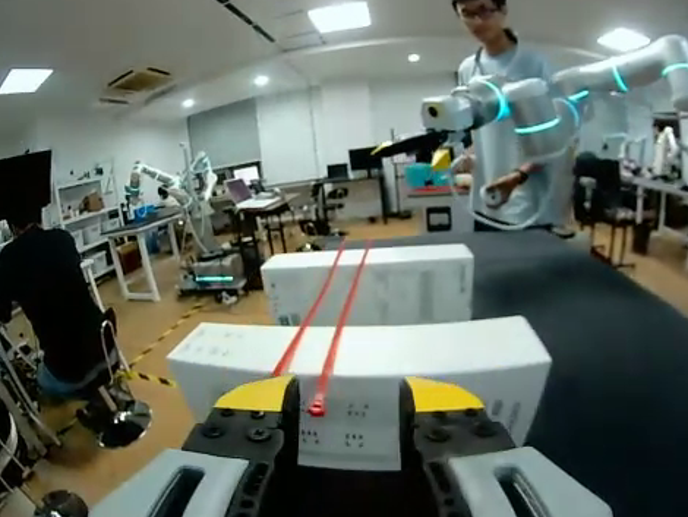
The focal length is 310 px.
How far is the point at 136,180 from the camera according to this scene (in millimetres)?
2212

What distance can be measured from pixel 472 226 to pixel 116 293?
3.74 meters

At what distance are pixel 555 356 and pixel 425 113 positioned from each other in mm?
470

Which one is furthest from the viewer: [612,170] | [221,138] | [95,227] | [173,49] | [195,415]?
[221,138]

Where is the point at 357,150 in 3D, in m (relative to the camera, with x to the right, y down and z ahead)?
(0.215, -1.710, 4.694)

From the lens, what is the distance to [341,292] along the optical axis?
403 mm

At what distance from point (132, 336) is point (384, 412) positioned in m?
2.56

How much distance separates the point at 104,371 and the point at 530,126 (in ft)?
5.31

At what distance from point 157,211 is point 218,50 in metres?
1.99

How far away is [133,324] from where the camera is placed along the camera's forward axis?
220.0 cm

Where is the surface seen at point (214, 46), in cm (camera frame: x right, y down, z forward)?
(-147.7, -235.4, 265.2)

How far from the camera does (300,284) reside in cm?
40.7

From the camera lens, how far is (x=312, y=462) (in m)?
0.22

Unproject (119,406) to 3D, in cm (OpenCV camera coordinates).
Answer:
(-113.2, 75.5, 112.4)

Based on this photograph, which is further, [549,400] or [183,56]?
[183,56]

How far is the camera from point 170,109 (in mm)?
4284

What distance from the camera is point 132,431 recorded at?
1.06 meters

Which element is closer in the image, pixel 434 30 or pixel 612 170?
pixel 612 170

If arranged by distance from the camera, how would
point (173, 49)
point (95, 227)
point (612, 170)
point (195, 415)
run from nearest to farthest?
1. point (195, 415)
2. point (612, 170)
3. point (173, 49)
4. point (95, 227)

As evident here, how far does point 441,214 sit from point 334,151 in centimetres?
358.5

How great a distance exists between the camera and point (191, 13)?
5.993 feet

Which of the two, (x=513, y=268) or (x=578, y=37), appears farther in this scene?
(x=578, y=37)

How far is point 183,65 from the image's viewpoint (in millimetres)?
2908
